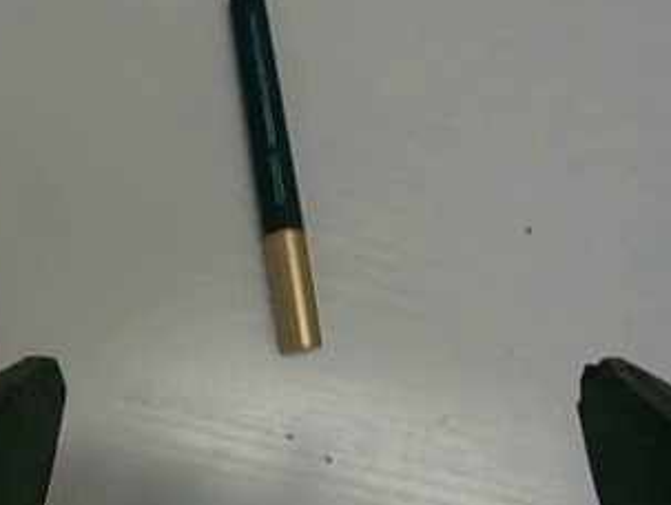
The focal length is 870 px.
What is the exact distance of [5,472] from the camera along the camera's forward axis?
4.84 inches

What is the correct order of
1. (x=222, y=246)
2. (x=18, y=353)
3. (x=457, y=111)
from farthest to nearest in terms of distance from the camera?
(x=457, y=111) > (x=222, y=246) > (x=18, y=353)

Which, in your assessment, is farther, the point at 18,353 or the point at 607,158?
the point at 607,158

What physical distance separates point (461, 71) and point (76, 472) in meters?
0.193

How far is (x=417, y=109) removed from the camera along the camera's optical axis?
0.317 meters

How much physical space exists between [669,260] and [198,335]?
17.4 centimetres

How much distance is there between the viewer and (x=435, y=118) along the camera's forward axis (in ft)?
1.042

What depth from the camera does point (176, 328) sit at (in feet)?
0.928

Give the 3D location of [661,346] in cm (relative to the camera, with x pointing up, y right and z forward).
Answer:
(-3.4, 11.7, 31.2)

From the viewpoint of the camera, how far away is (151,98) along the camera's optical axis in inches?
11.80

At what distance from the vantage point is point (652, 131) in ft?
1.092

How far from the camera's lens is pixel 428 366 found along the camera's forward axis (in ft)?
0.967

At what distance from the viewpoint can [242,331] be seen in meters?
0.286

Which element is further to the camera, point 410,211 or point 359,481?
point 410,211

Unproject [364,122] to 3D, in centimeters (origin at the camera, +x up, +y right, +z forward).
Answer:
(4.6, 1.0, 31.2)

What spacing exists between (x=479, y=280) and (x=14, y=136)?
0.541 ft

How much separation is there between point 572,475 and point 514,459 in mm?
21

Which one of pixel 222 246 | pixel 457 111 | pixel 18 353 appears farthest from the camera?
pixel 457 111

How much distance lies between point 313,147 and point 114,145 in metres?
0.068

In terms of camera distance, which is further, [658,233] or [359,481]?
[658,233]

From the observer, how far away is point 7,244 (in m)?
0.279

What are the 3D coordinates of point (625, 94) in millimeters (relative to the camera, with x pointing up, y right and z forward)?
(61, 112, 335)

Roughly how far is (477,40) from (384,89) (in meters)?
0.043
